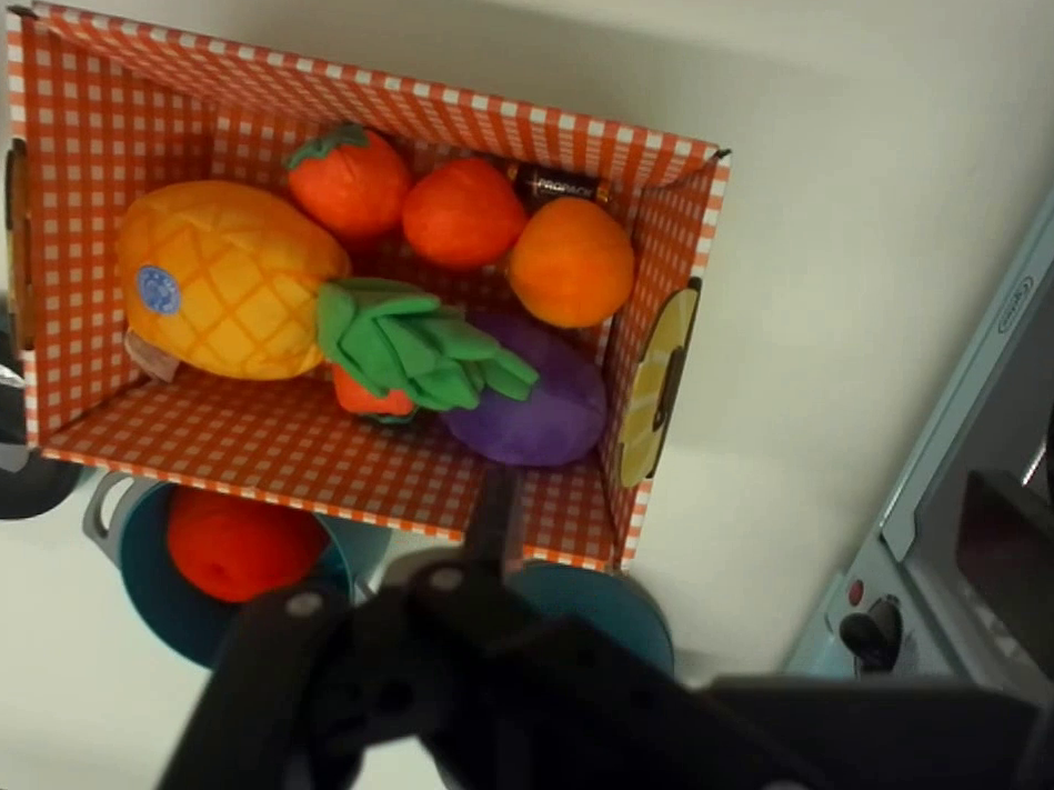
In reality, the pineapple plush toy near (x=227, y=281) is 8.8 cm wide.
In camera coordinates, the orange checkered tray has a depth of 29.7 cm.
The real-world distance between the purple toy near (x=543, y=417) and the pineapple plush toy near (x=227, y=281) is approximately 13.9 cm.
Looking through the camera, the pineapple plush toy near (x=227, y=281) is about 32.4 cm away.
